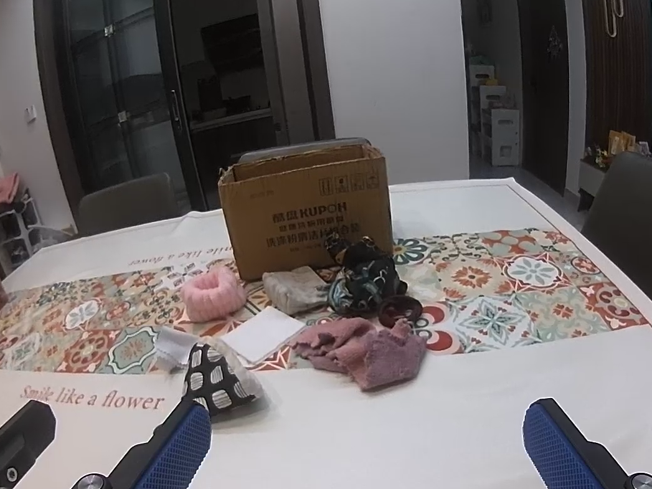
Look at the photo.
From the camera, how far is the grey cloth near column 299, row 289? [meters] 0.490 m
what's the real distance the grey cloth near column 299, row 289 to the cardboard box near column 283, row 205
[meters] 0.118 m
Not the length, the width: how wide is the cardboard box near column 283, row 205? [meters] 0.228 m
